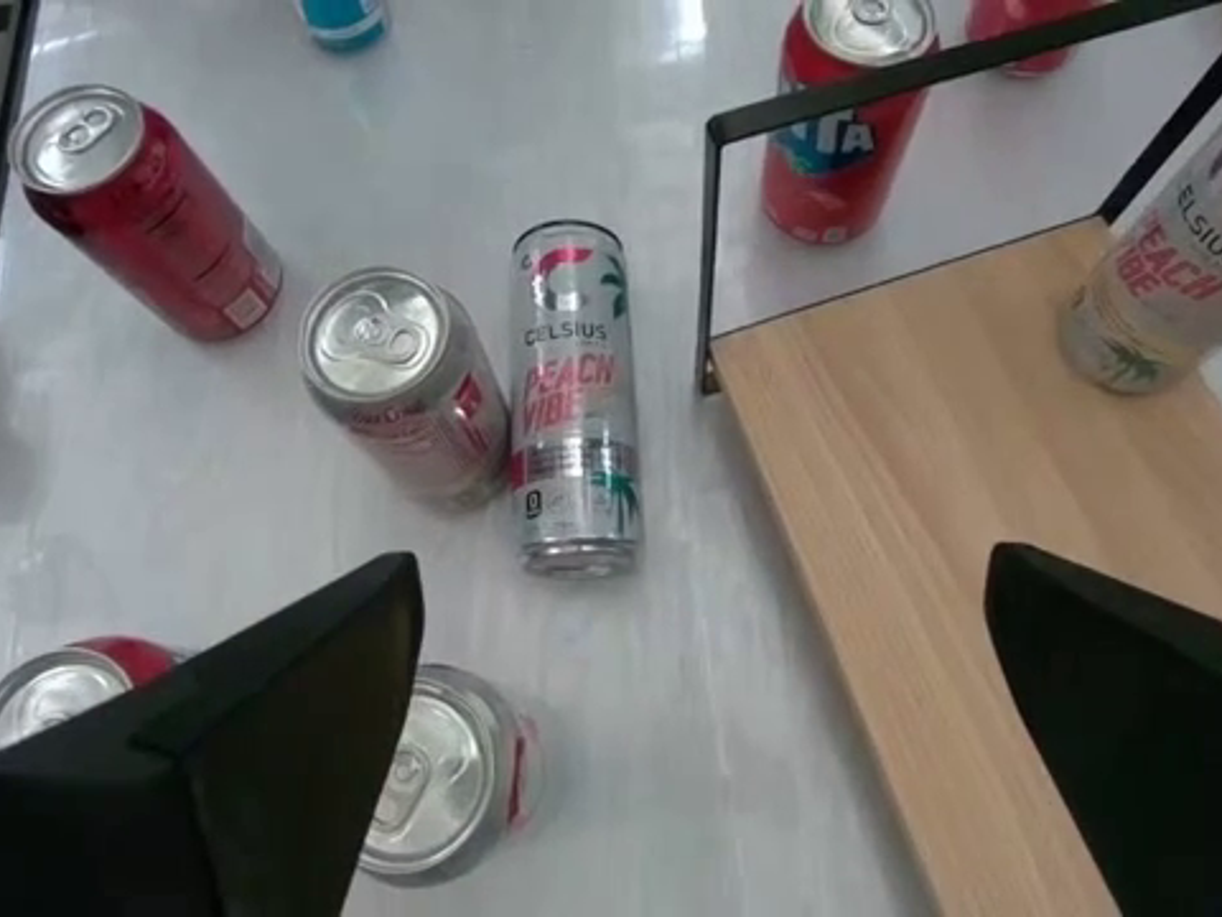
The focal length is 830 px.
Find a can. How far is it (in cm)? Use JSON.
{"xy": [120, 189], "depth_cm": 32.8}
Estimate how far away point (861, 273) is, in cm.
43.7
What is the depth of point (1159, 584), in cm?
33.3
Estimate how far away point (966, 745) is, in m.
0.317
